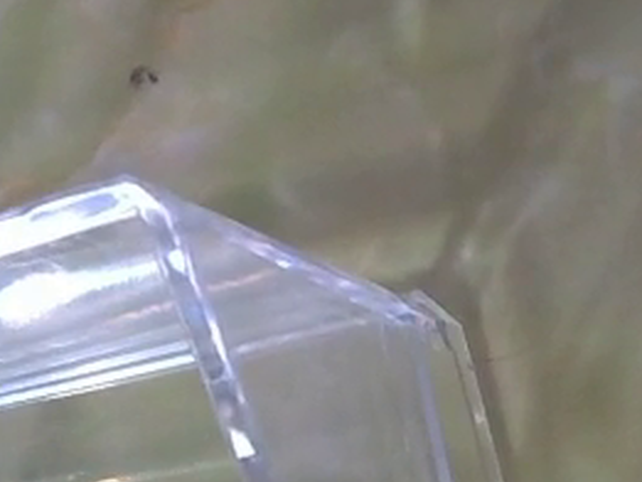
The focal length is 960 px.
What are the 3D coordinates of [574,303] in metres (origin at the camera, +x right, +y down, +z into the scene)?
(0.032, 0.008, 0.121)

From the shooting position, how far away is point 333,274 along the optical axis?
5.11 inches

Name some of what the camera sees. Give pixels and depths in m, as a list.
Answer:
- stand (82,370): 0.148 m

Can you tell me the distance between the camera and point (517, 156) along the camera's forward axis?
0.12 metres

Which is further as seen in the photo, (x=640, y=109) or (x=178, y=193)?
(x=178, y=193)

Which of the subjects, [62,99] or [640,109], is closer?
[640,109]

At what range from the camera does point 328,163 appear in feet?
0.43

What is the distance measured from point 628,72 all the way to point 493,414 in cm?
4.7

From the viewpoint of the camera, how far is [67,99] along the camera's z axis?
14.3 centimetres

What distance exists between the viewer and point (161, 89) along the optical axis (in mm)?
138

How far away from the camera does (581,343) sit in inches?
4.76

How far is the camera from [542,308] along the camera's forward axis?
122mm

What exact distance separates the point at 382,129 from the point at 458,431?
0.137ft

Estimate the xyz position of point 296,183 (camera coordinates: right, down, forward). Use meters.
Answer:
(-0.003, -0.008, 0.132)

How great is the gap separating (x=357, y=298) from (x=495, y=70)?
0.04 m

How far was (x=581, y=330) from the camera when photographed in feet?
0.40
